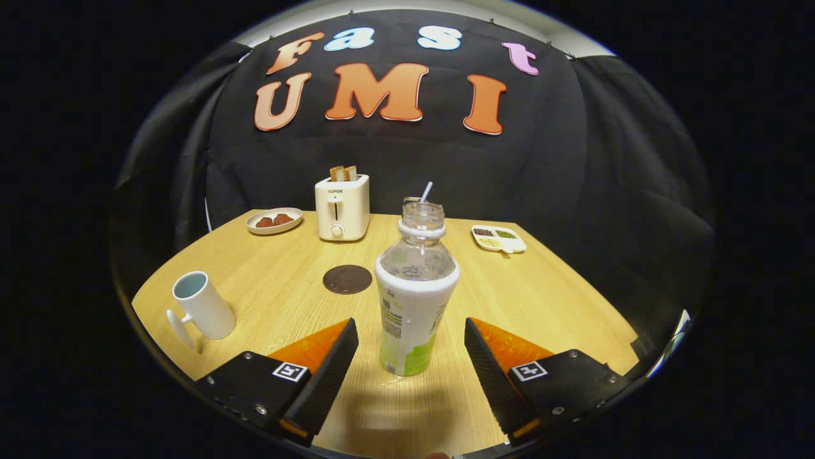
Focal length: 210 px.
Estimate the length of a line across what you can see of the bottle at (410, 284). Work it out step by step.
Physical size ≈ 5.1 cm
Endpoints: (375, 272), (449, 299)
Size in the image = sqrt((449 - 375)^2 + (299 - 272)^2) = 79 px
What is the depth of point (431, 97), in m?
0.564
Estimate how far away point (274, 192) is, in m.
0.735
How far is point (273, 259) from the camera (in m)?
0.368
